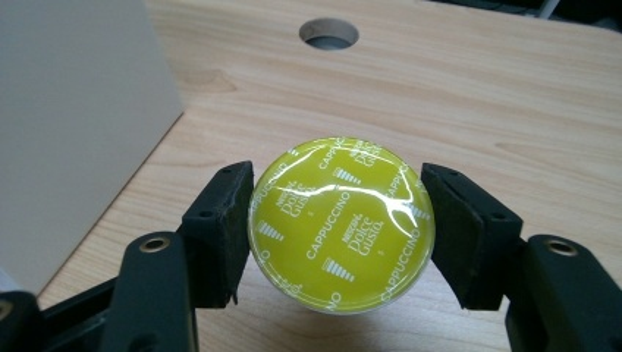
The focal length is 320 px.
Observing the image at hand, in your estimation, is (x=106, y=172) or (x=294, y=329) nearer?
(x=294, y=329)

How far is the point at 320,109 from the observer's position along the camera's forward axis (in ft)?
0.698

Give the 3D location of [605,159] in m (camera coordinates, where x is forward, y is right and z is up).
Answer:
(0.195, 0.182, 0.010)

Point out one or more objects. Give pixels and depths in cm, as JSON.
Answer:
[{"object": "capsule", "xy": [341, 223], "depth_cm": 8.5}]

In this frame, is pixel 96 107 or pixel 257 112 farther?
pixel 257 112

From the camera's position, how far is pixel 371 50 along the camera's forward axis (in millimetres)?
254

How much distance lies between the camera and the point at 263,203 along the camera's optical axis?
0.090m

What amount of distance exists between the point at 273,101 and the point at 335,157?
0.137 metres

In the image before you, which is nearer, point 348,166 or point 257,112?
point 348,166

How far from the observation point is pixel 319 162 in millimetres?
90

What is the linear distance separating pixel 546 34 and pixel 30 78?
35.7cm

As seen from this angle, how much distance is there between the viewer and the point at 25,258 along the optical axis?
128 millimetres

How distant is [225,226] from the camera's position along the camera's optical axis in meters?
0.072

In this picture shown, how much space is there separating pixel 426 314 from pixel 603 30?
316mm

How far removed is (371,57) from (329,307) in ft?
0.698

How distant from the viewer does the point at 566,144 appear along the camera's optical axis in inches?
7.94

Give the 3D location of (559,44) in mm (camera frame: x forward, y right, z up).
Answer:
(267, 210, 111)

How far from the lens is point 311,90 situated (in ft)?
0.733
